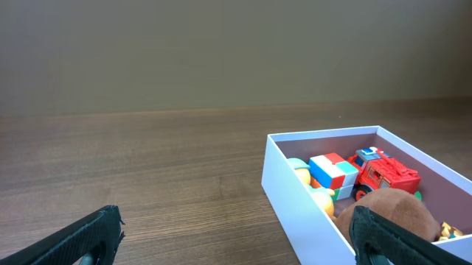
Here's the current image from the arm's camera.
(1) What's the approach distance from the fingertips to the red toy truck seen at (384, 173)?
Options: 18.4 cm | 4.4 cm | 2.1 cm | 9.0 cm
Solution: 18.4 cm
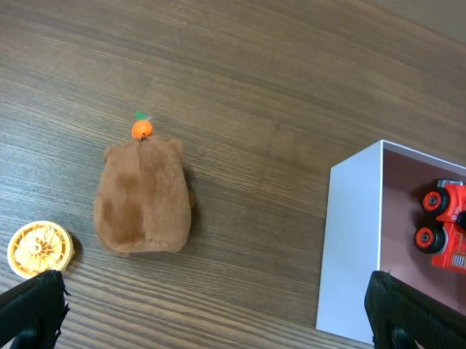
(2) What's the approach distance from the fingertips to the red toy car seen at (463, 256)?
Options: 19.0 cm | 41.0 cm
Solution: 19.0 cm
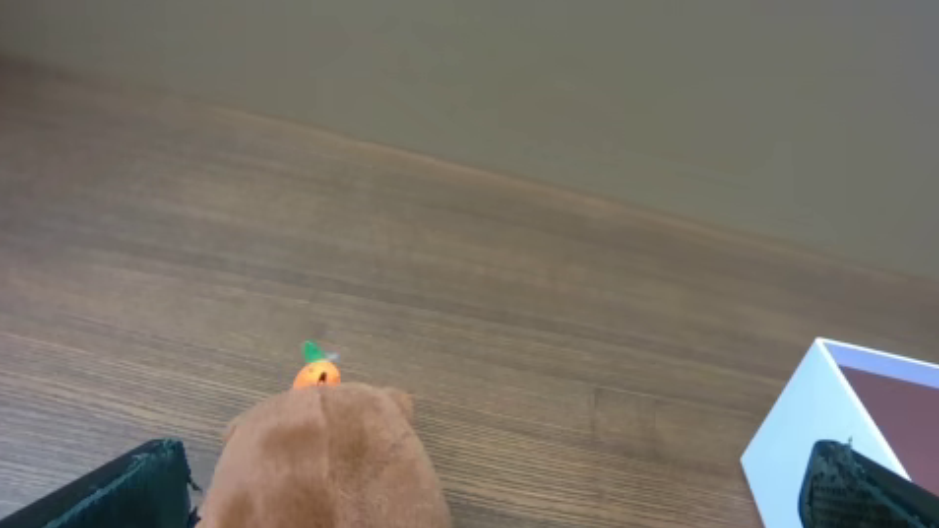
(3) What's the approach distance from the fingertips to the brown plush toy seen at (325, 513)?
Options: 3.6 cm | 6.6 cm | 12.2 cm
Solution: 6.6 cm
